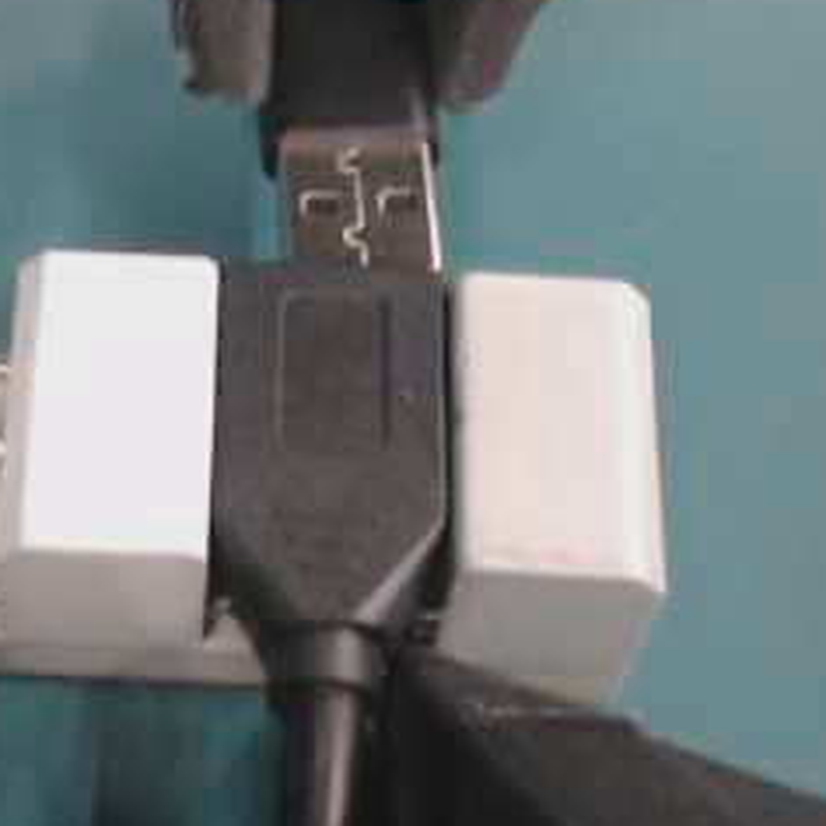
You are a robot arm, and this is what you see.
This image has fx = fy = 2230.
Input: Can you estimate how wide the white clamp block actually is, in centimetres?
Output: 1.4 cm
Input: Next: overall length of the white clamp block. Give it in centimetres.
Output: 2.7 cm
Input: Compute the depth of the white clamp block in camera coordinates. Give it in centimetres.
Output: 14.9 cm
